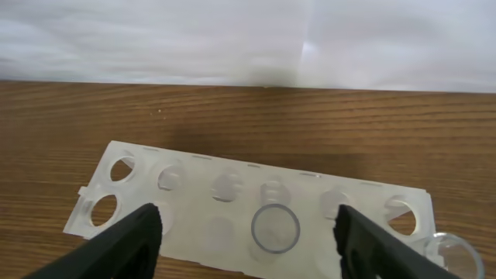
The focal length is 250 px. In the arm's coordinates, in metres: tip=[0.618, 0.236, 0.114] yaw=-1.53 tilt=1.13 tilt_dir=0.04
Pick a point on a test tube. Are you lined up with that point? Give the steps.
Test tube: at (274, 229)
Going straight down, the gripper lands at: (254, 233)
Error right in the picture ≈ 0.011 m
Error up in the picture ≈ 0.003 m
Picture right, in the arm's axes = (cos(yaw), sin(yaw)) = (cos(-1.53), sin(-1.53)) = (0.041, -0.999)
Picture up, in the arm's axes = (-sin(yaw), cos(yaw)) = (0.999, 0.041)
Move = error right × picture right + error up × picture up = 0.011 × (0.041, -0.999) + 0.003 × (0.999, 0.041) = (0.003, -0.011) m
Goal = tip + move = (0.618, 0.236) + (0.003, -0.011) = (0.621, 0.225) m
Length of the move = √(0.003² + (-0.011)²) = 0.011 m
Lined up (within 0.02 m)? 0.011 < 0.02, so yes
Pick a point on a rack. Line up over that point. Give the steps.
Rack: at (194, 194)
Going straight down, the gripper lands at: (254, 233)
Error right in the picture ≈ -0.032 m
Error up in the picture ≈ 0.019 m
Picture right, in the arm's axes = (cos(yaw), sin(yaw)) = (cos(-1.53), sin(-1.53)) = (0.041, -0.999)
Picture up, in the arm's axes = (-sin(yaw), cos(yaw)) = (0.999, 0.041)
Move = error right × picture right + error up × picture up = -0.032 × (0.041, -0.999) + 0.019 × (0.999, 0.041) = (0.018, 0.033) m
Goal = tip + move = (0.618, 0.236) + (0.018, 0.033) = (0.636, 0.269) m
Length of the move = √(0.018² + 0.033²) = 0.038 m
Lined up to begin with (within 0.02 m)? 0.038 ≥ 0.02, so no
